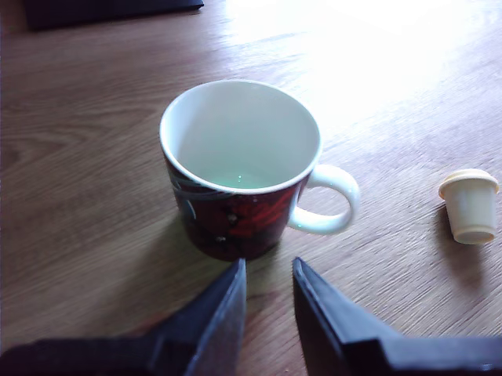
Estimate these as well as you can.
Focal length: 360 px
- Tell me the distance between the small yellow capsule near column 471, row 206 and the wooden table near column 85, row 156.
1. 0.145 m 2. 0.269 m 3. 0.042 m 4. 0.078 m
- 2
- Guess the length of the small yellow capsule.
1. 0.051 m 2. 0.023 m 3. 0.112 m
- 1
